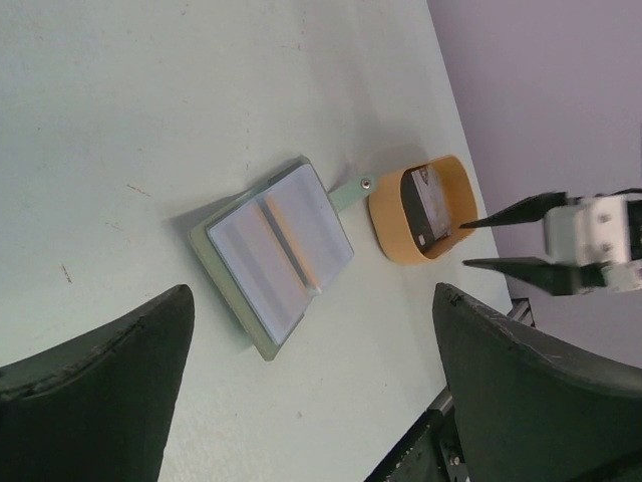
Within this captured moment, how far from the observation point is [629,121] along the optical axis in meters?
0.61

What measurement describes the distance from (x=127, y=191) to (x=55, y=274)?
6.5cm

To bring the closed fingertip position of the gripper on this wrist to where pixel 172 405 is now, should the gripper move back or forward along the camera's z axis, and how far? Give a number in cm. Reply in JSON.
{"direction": "back", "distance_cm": 2.2}

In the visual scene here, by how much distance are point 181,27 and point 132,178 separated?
130 mm

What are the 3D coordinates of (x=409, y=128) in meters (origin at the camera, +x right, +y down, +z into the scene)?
(0.115, -0.146, 0.560)

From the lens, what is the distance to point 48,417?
0.07 meters

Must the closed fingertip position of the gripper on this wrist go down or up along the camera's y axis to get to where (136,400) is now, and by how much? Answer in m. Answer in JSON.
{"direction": "down", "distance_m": 0.019}

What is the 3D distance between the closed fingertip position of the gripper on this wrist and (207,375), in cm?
16.4

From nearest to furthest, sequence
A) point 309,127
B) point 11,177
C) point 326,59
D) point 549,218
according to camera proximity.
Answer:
point 11,177
point 549,218
point 309,127
point 326,59

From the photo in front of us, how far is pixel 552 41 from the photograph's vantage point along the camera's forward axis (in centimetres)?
64.5

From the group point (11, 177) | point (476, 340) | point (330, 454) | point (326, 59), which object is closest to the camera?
point (476, 340)

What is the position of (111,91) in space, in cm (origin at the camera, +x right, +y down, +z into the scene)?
(-13.1, -9.3, 26.8)

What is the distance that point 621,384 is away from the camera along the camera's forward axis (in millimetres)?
64

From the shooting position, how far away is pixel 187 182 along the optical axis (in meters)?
0.30

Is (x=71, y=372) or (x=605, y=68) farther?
(x=605, y=68)

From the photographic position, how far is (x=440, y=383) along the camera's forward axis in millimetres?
497

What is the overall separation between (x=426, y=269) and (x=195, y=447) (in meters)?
0.34

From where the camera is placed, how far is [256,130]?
1.166 ft

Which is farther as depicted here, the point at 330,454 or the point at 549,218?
the point at 330,454

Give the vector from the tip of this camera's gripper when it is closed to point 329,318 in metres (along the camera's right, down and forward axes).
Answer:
(0.010, 0.050, 0.229)

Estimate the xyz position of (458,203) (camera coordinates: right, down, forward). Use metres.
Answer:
(0.177, -0.048, 0.555)

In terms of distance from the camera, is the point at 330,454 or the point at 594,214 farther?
the point at 330,454

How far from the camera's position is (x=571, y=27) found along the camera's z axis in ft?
2.05

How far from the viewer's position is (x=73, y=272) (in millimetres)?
232

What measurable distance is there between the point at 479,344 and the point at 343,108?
0.39 m

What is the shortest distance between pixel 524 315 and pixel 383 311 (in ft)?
1.36

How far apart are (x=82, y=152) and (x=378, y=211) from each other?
273 millimetres
